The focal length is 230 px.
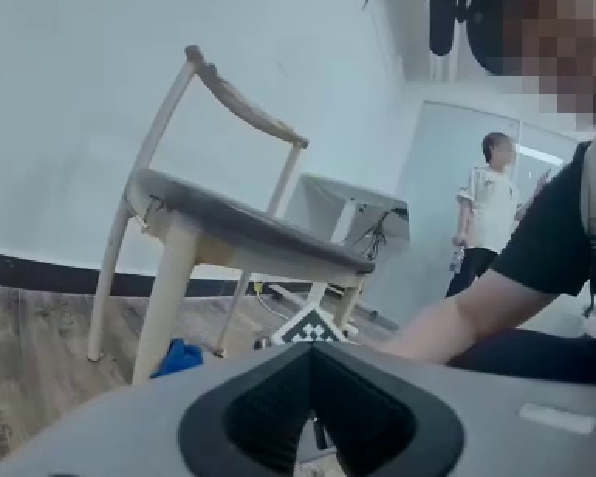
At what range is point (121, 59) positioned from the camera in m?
0.447

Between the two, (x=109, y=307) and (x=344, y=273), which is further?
(x=109, y=307)

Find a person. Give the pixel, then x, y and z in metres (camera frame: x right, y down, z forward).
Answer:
[485, 211], at (1.331, -0.189, 1.382)

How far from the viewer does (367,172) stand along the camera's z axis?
2.014 meters

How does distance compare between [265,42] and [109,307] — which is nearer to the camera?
[109,307]

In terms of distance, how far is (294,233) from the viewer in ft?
0.804

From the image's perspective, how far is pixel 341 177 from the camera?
165.7 centimetres

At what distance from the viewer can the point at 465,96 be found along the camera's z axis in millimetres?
1991

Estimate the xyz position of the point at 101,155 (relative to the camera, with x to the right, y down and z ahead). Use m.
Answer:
(-0.541, -0.224, 0.513)

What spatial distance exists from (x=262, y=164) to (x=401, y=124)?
1982mm

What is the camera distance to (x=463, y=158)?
1.959m

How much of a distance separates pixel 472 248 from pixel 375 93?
146.7 centimetres

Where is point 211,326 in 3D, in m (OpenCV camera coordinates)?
(-0.318, 0.321, 0.802)

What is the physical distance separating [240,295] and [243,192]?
1.708 ft

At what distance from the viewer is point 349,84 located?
1.370m

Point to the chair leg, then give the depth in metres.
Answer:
(161, 304), 0.190 metres

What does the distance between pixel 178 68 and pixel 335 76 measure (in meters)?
0.982

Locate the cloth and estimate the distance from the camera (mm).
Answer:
[177, 355], 214 mm

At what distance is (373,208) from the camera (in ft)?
4.609
